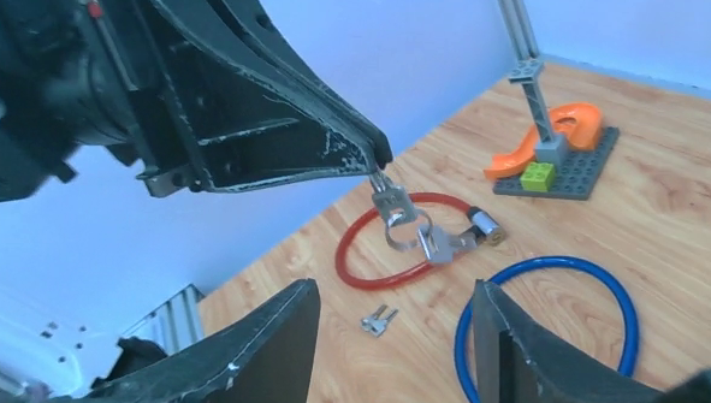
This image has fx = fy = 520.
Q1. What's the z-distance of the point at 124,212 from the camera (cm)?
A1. about 80.8 cm

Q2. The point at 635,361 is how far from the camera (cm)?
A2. about 41.6 cm

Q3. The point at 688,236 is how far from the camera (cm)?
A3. about 48.0 cm

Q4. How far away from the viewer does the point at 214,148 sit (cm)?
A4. about 22.7 cm

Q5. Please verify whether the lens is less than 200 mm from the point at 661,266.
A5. nope

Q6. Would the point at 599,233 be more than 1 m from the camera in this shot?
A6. nope

